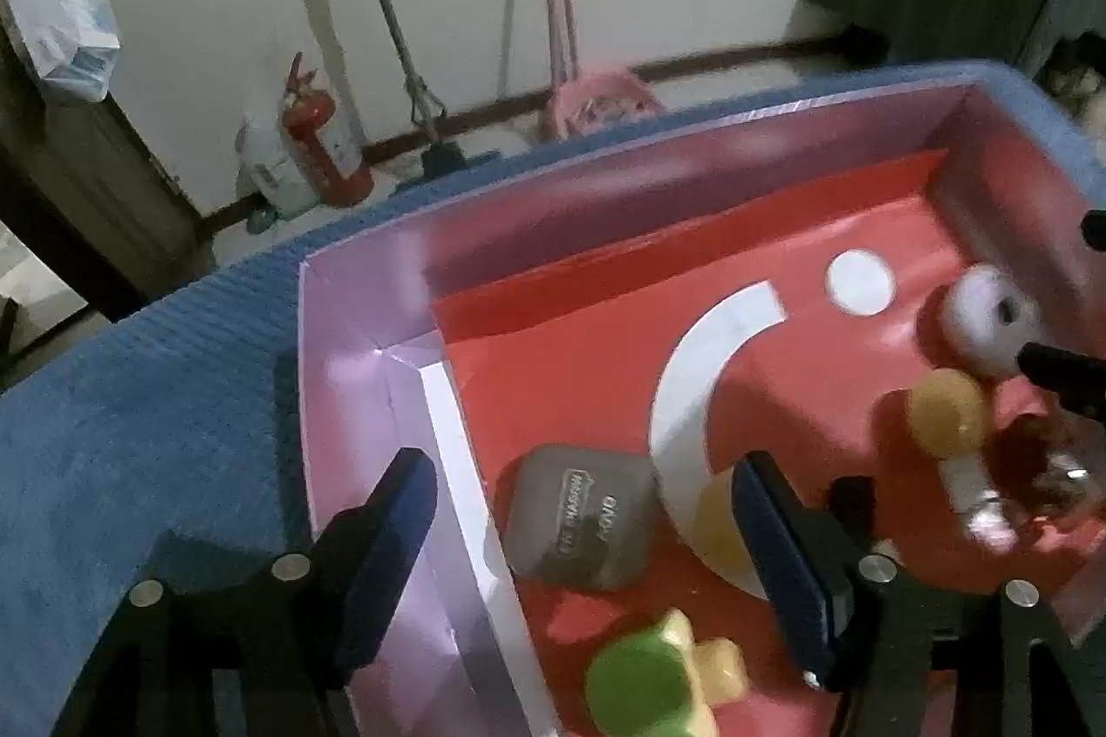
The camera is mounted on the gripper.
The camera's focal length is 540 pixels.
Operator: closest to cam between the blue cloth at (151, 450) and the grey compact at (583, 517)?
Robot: Of the blue cloth at (151, 450) and the grey compact at (583, 517), the lower depth value goes to the grey compact.
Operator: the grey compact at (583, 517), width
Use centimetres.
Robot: Side to side, the width of the grey compact at (583, 517) is about 4.7 centimeters.
